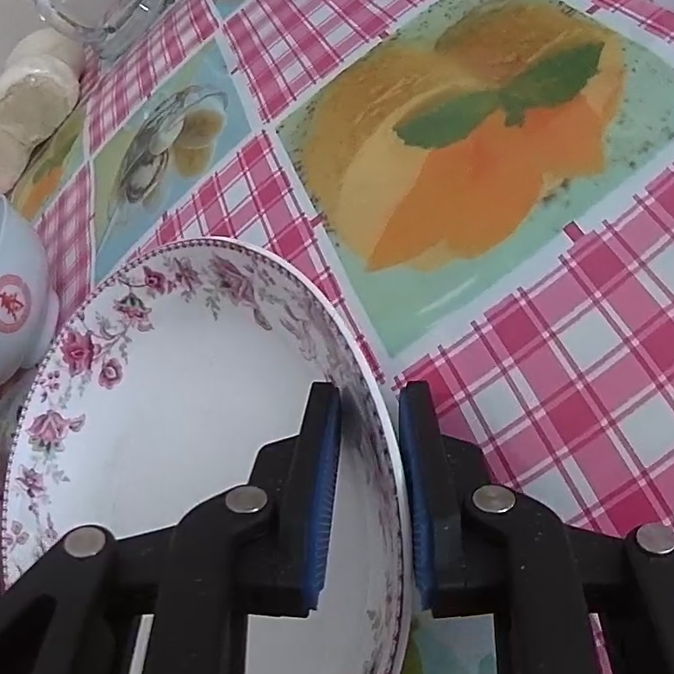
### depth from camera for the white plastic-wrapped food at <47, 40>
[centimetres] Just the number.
38.1

